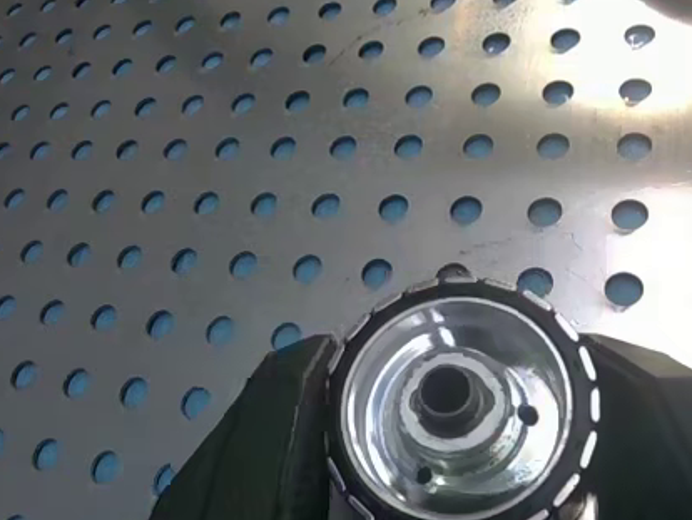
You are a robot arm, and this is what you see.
In this image, the depth of pixel x=564, y=45 is roughly 143 millimetres.
The distance between the lens and pixel x=167, y=109 is 174 millimetres.
From where the picture was taken, pixel x=610, y=223 is about 117 millimetres away.
Pixel x=408, y=57 appears at a camera distance of 156 millimetres.
Measured from the camera, pixel x=32, y=316 is 152 millimetres away.
The distance between the lens and pixel x=448, y=348 is 97 millimetres.
The distance from the camera to pixel x=189, y=52 is 184 millimetres.
The vector from pixel x=189, y=52 to pixel x=610, y=223 has a length of 123 millimetres.
